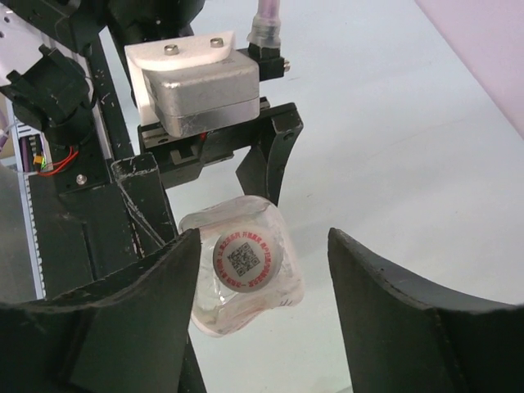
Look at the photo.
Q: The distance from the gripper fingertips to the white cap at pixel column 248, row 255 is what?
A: 0.013 m.
